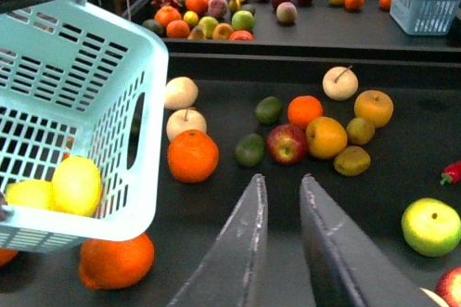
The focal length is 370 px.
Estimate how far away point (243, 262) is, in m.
0.067
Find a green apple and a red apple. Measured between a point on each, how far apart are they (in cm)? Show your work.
Green apple: pixel (430, 225), depth ≈ 55.1 cm
Red apple: pixel (287, 144), depth ≈ 72.1 cm
Difference across the image ≈ 22.6 cm
Depth difference = 72.1 − 55.1 = 17.0 cm
Straight-line distance = √(difference across the image² + depth difference²) = √(22.6² + 17.0²) = 28.3 cm
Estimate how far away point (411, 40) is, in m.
1.335
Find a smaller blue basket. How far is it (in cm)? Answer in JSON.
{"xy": [426, 5], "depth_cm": 131.2}
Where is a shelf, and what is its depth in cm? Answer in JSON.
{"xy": [398, 176], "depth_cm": 71.5}
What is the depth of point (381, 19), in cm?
150.7
